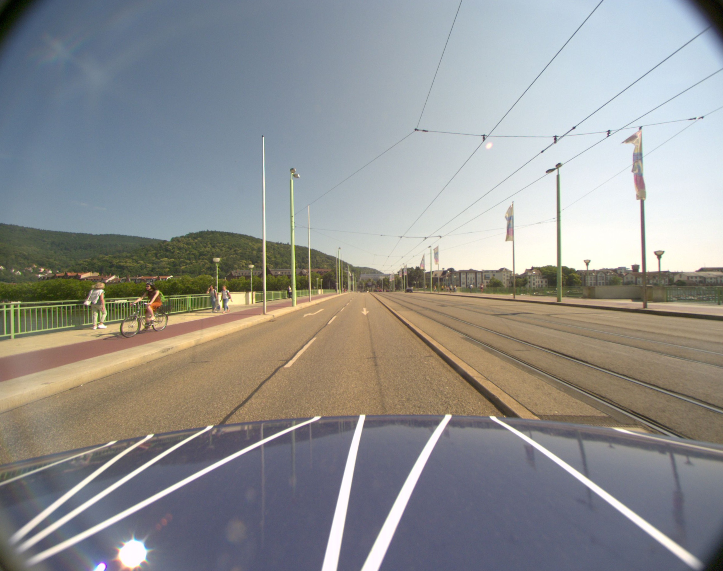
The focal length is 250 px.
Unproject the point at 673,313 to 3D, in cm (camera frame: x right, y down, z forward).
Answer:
(1512, 122, 1234)

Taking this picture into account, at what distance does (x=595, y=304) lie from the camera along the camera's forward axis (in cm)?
1754

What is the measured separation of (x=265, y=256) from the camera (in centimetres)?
1403

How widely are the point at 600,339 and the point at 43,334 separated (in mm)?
16628

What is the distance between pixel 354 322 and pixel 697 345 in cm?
1029

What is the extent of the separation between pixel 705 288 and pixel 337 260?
45742mm

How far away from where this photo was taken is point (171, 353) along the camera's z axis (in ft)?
21.3

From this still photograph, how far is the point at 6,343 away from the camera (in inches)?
282

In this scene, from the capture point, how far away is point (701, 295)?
15.1m

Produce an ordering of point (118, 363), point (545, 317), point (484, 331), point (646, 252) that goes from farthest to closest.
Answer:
point (646, 252) > point (545, 317) > point (484, 331) > point (118, 363)

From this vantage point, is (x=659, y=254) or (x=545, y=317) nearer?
(x=545, y=317)

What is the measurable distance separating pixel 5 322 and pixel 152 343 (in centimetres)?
393

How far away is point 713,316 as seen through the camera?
436 inches

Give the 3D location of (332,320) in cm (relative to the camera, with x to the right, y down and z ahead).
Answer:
(-158, 165, 1317)

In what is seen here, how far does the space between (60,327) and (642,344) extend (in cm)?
1731

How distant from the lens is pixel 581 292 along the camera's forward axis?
2332 centimetres

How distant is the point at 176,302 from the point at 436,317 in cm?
1375

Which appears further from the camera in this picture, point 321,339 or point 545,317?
point 545,317

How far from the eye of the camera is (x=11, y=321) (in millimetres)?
7316

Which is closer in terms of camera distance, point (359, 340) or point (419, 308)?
point (359, 340)

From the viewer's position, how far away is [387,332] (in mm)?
9188

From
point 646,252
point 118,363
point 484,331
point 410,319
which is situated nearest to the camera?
point 118,363

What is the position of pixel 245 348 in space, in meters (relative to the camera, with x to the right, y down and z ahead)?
(-3.43, 1.76, 7.45)
